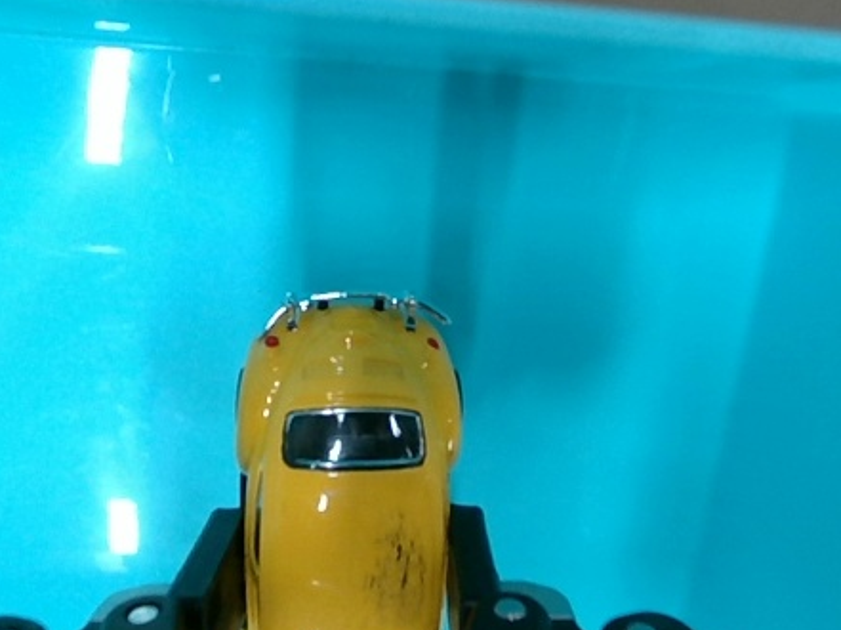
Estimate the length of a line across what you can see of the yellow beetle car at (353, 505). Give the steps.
Actual size: about 3.9 cm
Opposite edges: (245, 504), (449, 507)
Apparent size = sqrt((449 - 245)^2 + (507 - 504)^2) = 204 px
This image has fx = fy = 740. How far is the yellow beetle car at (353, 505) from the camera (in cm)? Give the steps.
Depth = focal length * actual size / apparent size = 740 * 3.9 / 204 = 14.1 cm
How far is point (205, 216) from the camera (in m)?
0.195
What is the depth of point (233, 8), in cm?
13.5
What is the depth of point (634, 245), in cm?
21.8
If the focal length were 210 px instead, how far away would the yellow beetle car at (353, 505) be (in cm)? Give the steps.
Depth = focal length * actual size / apparent size = 210 * 3.9 / 204 = 4.0 cm
